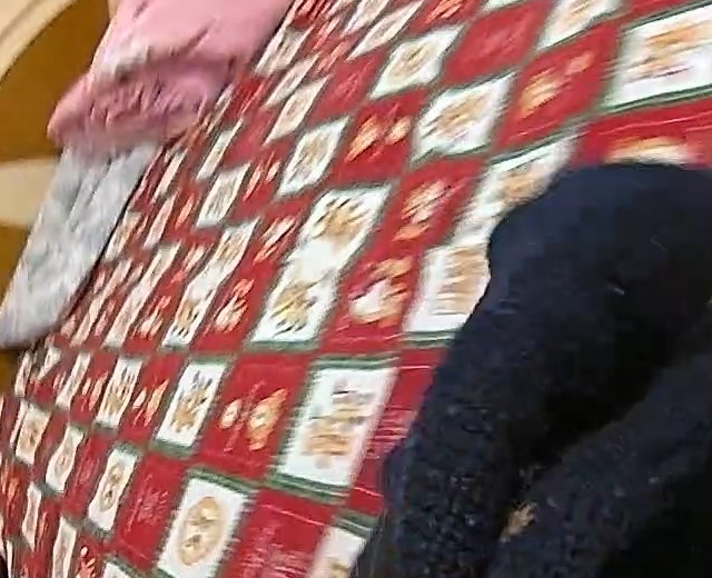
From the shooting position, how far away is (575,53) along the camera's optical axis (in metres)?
0.442

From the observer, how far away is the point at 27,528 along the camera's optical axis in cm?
77.7

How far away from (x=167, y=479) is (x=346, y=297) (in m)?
0.216

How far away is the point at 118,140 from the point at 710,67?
110.6 cm

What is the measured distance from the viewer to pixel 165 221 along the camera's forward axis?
0.941 metres

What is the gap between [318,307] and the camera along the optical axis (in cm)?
50.4

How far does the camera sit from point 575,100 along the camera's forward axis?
411 mm

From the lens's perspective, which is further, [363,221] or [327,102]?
[327,102]

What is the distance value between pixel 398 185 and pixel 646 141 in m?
0.219

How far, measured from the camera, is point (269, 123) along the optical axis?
2.710 ft

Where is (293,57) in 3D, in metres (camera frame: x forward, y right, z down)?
(0.942, -0.097, -0.332)

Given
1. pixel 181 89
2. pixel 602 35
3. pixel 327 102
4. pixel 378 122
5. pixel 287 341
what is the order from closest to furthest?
pixel 602 35
pixel 287 341
pixel 378 122
pixel 327 102
pixel 181 89

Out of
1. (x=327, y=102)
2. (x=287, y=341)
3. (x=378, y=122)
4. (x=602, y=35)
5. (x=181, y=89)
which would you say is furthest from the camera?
(x=181, y=89)

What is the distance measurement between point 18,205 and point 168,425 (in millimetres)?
916

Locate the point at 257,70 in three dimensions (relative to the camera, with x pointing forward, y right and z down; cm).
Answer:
(102.9, -16.0, -34.1)

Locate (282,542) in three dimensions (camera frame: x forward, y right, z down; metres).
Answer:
(0.391, -0.048, 0.151)

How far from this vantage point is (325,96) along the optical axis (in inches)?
29.16

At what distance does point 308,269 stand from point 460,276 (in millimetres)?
174

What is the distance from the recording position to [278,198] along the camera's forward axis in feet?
2.233

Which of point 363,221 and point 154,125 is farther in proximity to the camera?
point 154,125

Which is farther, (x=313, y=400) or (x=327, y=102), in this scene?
(x=327, y=102)

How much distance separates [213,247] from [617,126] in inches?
19.39

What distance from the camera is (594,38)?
436mm
